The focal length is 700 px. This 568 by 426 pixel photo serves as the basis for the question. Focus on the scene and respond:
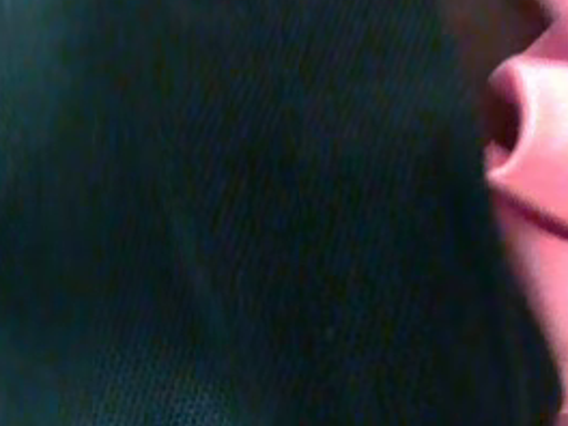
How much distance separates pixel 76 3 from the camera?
0.298 ft

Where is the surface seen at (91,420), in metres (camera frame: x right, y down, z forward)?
(-0.025, 0.028, 0.089)

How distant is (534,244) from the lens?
0.084 meters

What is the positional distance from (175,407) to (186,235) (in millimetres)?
22

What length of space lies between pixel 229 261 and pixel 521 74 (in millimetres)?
38

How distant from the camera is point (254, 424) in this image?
8.4 centimetres

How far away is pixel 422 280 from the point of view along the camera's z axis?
0.086 m

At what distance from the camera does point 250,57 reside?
0.285ft

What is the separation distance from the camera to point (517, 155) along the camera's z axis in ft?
0.270

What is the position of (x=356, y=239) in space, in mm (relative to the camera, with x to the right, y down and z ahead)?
(8, 3, 86)

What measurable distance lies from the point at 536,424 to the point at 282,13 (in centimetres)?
5.8

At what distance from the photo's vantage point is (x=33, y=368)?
0.093 metres

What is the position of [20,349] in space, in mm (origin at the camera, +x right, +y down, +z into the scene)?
(-37, 19, 94)

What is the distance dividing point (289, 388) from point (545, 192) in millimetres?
36

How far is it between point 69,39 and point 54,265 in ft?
0.101

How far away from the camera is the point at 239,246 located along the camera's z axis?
0.086m

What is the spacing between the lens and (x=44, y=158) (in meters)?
0.093
